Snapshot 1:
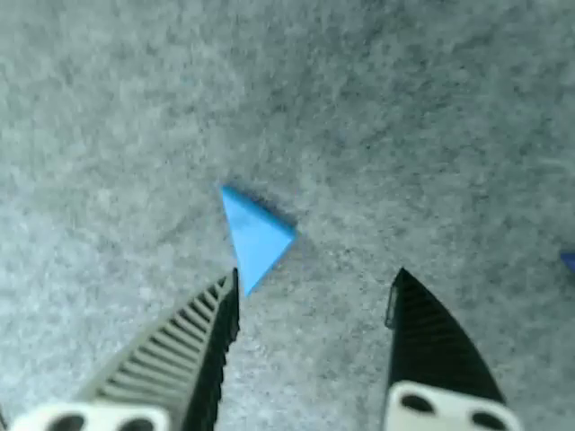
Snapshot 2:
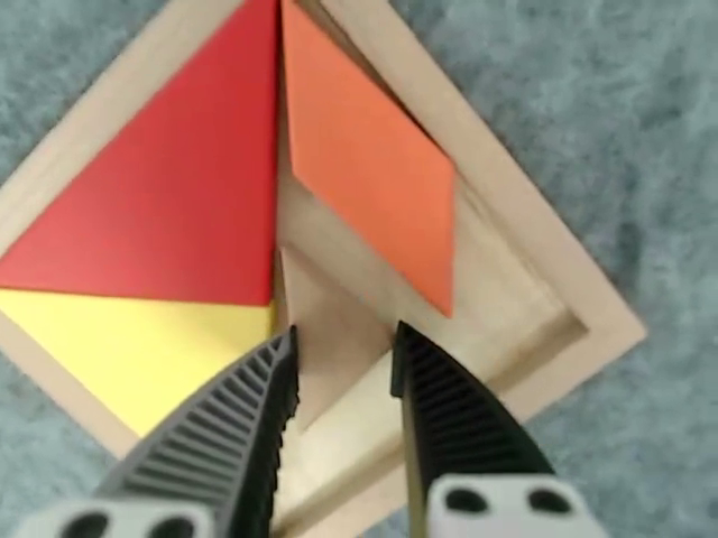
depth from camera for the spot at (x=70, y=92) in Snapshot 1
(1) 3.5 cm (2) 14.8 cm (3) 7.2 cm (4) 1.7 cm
2
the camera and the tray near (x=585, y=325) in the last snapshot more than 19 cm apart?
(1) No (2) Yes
1
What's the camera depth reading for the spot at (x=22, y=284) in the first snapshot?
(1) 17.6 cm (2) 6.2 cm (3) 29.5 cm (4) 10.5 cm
1
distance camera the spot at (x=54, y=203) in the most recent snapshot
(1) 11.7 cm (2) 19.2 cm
1
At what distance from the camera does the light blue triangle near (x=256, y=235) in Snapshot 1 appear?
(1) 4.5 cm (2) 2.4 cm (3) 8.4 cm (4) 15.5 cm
4
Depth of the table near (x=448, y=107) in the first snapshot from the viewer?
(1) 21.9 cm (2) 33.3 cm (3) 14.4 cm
3
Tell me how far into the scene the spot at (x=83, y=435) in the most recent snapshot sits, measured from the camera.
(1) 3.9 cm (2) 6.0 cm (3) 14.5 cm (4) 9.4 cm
3
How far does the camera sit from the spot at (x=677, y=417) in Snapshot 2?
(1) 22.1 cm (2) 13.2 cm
2
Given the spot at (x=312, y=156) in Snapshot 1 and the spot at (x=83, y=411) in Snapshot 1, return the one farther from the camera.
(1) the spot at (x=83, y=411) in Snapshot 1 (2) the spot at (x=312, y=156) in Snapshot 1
2
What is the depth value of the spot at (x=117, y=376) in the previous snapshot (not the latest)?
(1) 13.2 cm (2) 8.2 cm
2
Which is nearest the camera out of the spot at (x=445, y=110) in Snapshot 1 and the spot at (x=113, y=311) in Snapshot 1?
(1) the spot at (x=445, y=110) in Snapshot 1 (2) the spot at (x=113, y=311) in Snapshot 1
1
